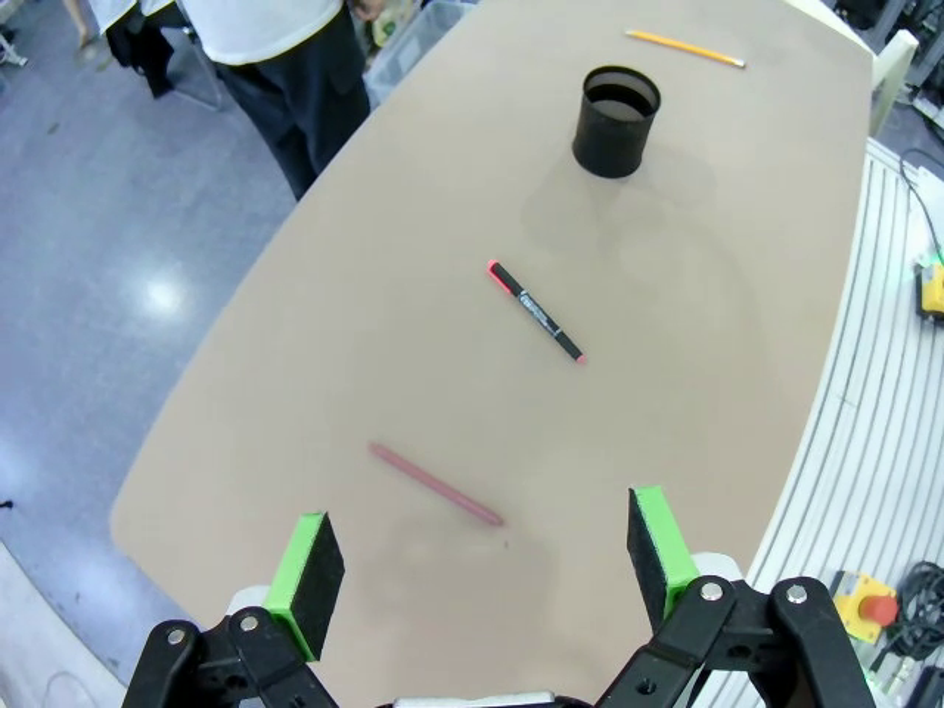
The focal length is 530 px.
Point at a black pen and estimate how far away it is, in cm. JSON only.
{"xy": [496, 272], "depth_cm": 53.0}
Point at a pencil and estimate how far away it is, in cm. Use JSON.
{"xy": [630, 33], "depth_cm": 63.1}
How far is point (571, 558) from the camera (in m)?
0.457
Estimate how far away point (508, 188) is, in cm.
56.7
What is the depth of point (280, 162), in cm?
131.5
